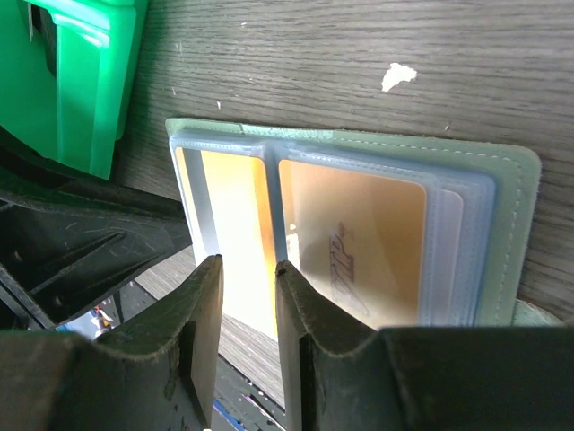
- depth of the point at (73, 30) relative to the point at (448, 259), how much more
I need it in millimeters. Leave out the unit.
= 33
- depth of the point at (412, 311) relative to the point at (475, 31), how much more
I need it in millimeters. Leave out the unit.
= 31
- depth of the point at (16, 315) relative to the point at (322, 195), how much more
I need it in millimeters. Leave out the unit.
= 30
- Work out how far the point at (322, 195) is from the point at (73, 30). I need it in millimeters. Leave out the unit.
= 114
- How far back from the lens is the point at (207, 62)? I need it in millimeters. Leave out the unit.
= 159
- how far between the point at (412, 311) and the point at (475, 31)
I need it in millimeters. Leave out the unit.
= 78
